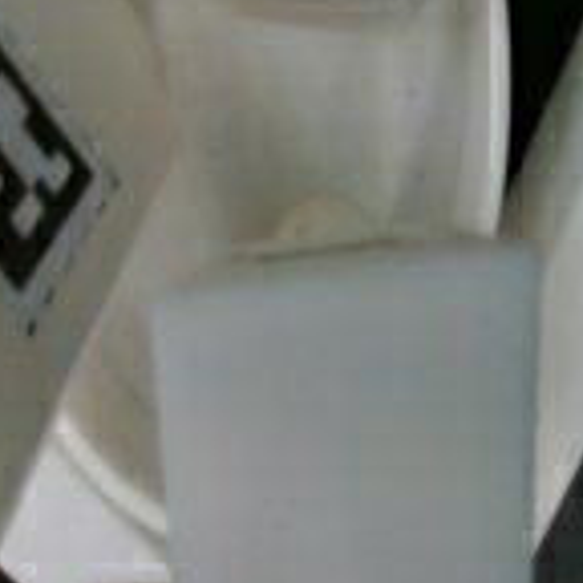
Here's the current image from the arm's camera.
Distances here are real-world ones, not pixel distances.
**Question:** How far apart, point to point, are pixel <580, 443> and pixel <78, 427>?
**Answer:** It's about 100 mm.

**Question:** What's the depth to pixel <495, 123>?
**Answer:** It's about 122 mm away.

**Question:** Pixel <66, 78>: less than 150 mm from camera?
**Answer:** Yes

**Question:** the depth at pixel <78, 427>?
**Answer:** 131 mm, roughly.

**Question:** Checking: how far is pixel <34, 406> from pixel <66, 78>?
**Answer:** Estimated: 38 mm.

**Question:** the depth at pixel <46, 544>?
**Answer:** Roughly 135 mm.

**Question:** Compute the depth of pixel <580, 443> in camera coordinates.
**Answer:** About 124 mm.

